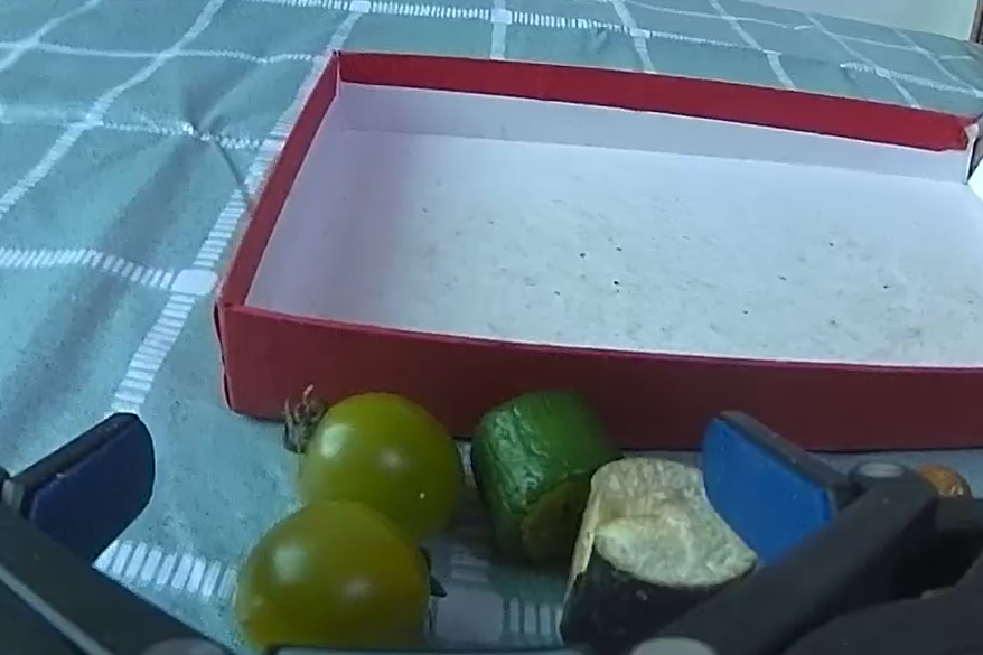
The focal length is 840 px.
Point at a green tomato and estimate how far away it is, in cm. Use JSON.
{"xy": [331, 578], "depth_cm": 13.2}
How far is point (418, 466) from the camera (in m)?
0.161
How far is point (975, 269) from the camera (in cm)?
29.0
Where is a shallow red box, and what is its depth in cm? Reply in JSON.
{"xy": [462, 234], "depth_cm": 28.6}
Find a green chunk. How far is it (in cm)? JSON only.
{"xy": [537, 447], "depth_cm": 16.6}
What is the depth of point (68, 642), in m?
0.063
